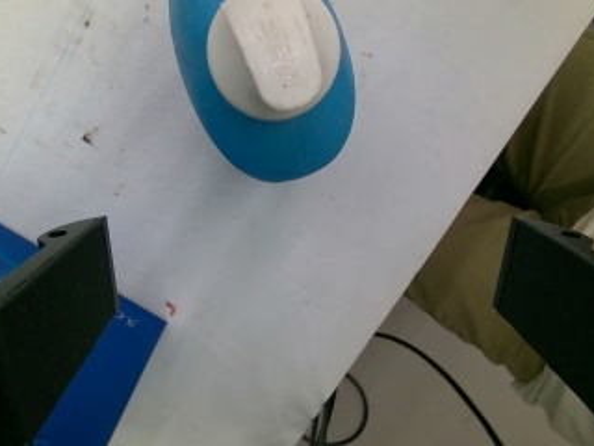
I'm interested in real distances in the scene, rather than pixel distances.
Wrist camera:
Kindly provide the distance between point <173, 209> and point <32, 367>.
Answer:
23.0 cm
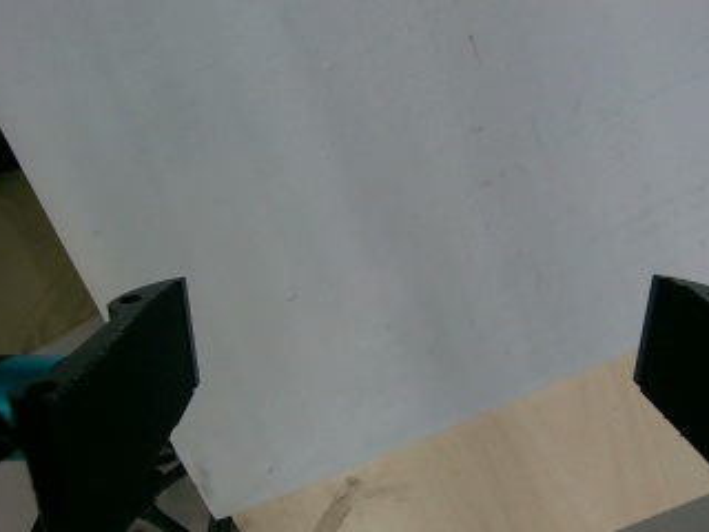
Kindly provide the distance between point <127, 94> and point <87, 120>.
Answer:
2.5 cm
